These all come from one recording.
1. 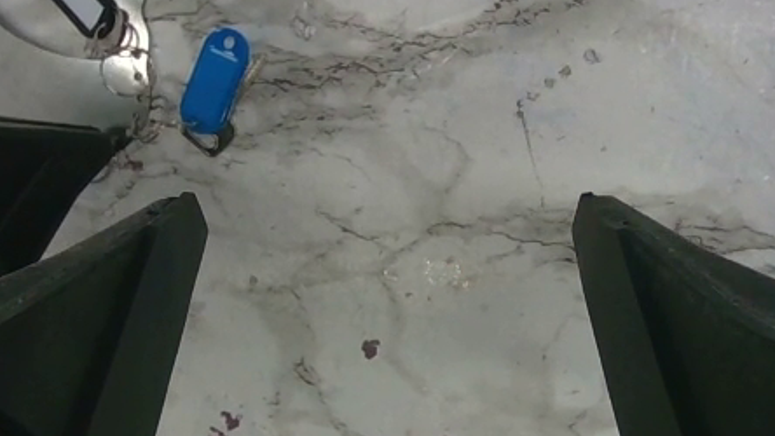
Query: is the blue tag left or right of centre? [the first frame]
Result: left
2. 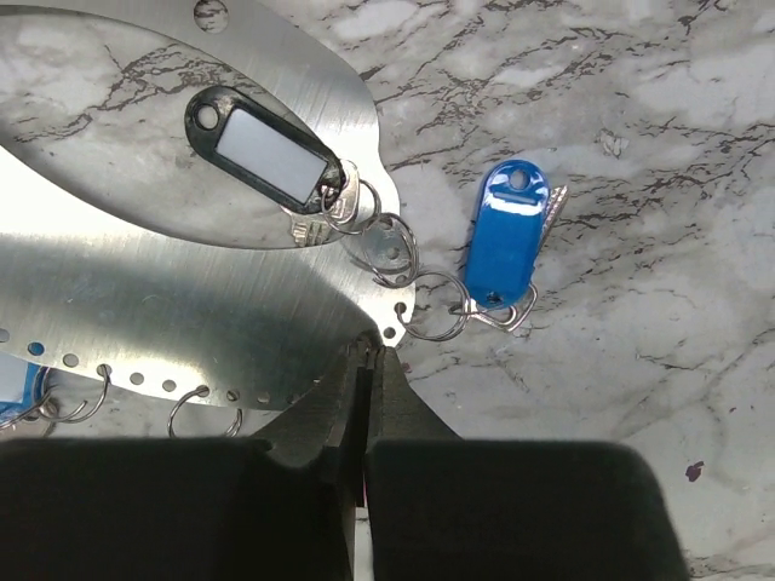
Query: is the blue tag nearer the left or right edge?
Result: right
